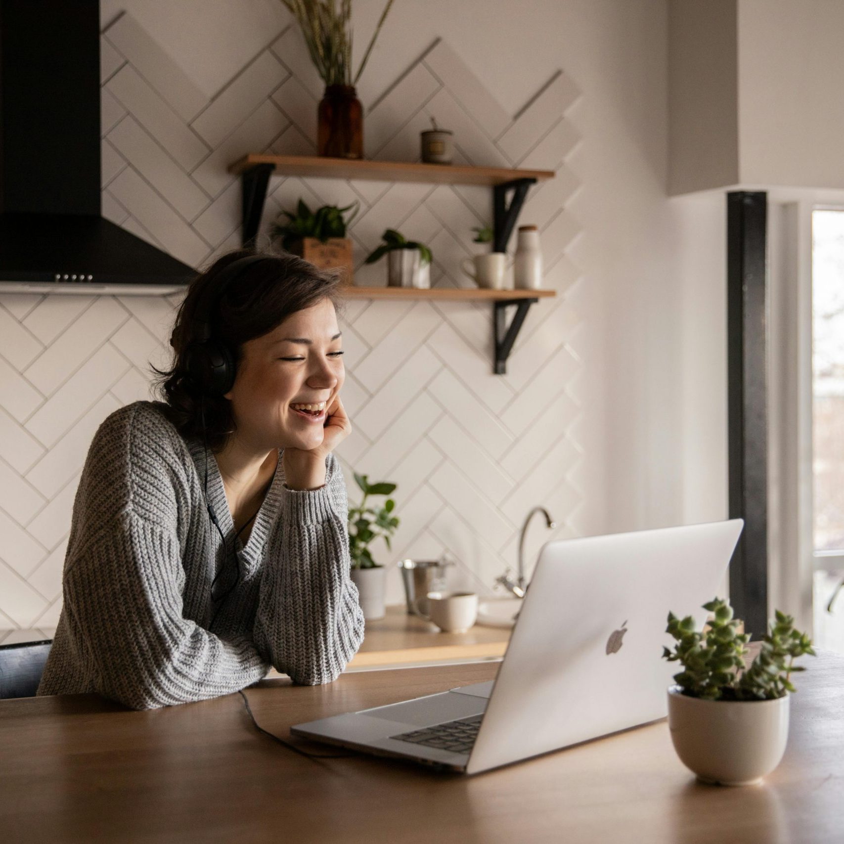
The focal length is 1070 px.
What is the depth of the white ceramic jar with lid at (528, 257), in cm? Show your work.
Edges: (528, 225), (527, 289)
Real span: about 17.7 cm
Span in the image = sqrt((528 - 527)^2 + (289 - 225)^2) = 64 px
Distance = focal length * real span / span in the image = 1070 * 17.7 / 64 = 295.9 cm
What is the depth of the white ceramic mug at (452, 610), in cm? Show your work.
Edges: (427, 609), (477, 609)
Real span: about 12.2 cm
Span in the image = 477 - 427 = 50 px
Distance = focal length * real span / span in the image = 1070 * 12.2 / 50 = 261.1 cm
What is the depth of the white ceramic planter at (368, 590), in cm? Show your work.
Edges: (368, 568), (368, 620)
Real span: about 13.0 cm
Span in the image = 620 - 568 = 52 px
Distance = focal length * real span / span in the image = 1070 * 13.0 / 52 = 267.5 cm
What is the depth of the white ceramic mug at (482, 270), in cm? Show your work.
Edges: (463, 267), (506, 267)
Real span: about 11.8 cm
Span in the image = 506 - 463 = 43 px
Distance = focal length * real span / span in the image = 1070 * 11.8 / 43 = 293.6 cm
